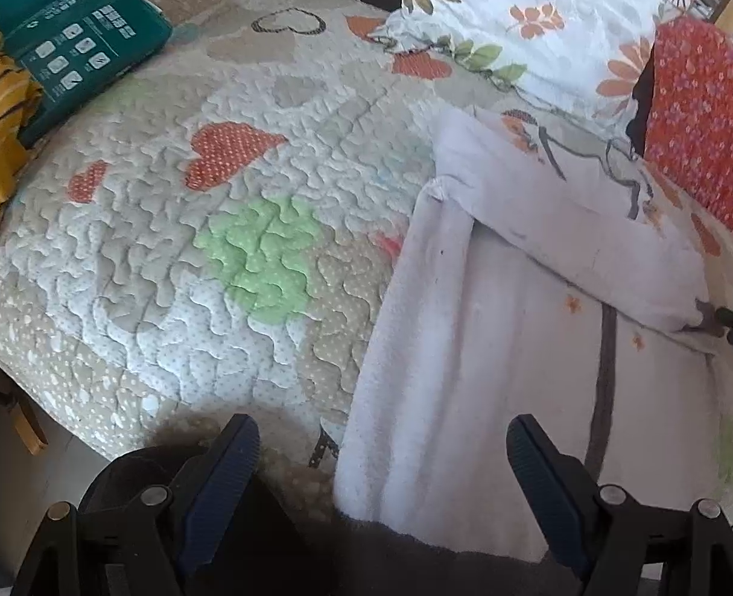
[request] How much distance separates the camera from the pale pink garment at pixel (509, 348)? Use metres.
[reply] Approximately 0.250 metres.
[request] Can you tell me which is farther away, pixel (131, 350) or the heart-print quilt at pixel (219, 216)?
[reply] The heart-print quilt at pixel (219, 216).
[request] Is pixel (122, 363) less than 0.087 metres away from where the picture was taken?
[reply] No.
[request] How much more depth does pixel (367, 12) have than pixel (274, 358)? Use metres.
[reply] Approximately 0.278 metres.
[request] Please determine how far apart pixel (367, 12) and the pale pink garment at pixel (509, 348) are. Use metres.
[reply] Approximately 0.587 metres.
[request] I wonder if pixel (649, 74) is further away from the camera than pixel (273, 289).
[reply] Yes.
